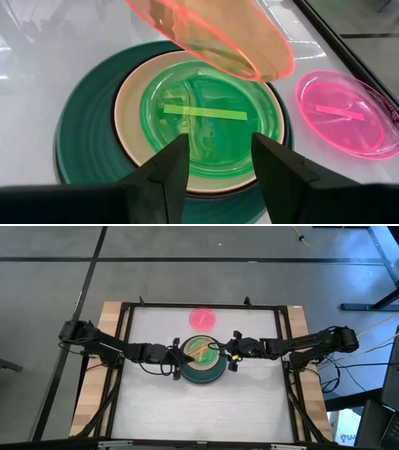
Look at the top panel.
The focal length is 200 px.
[request] if the hand moves 200 millimetres straight ahead, does it still fall short of the dark green plate near (87, 134)
Write 1 for yes and 0 for no.
[reply] 0
[request] State whether the pink plate near (342, 118) appears left or right of the gripper.
[reply] From what I can see, right.
[request] how far sideways is the peach plate near (127, 102) from the tool tip
[reply] It's 88 millimetres left.
[request] How far must I push the gripper forward so the fingertips line up with the pink plate near (342, 118)?
[reply] Roughly 185 millimetres ahead of the tips.
